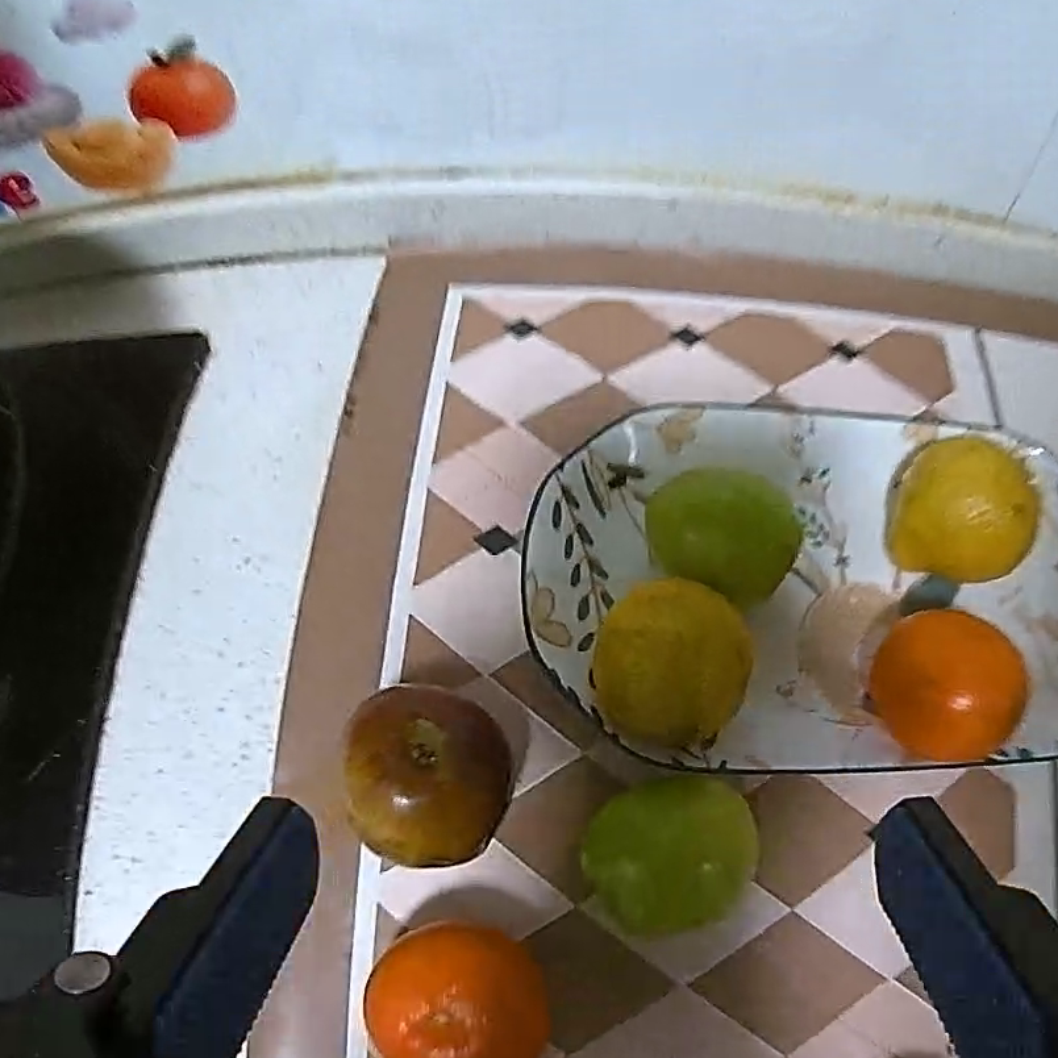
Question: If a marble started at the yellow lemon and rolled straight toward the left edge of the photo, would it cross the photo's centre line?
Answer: yes

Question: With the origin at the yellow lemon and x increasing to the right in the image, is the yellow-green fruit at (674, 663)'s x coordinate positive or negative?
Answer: negative

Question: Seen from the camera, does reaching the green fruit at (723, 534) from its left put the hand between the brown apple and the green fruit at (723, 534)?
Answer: yes

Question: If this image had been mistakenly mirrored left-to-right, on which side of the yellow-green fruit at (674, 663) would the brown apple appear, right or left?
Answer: right

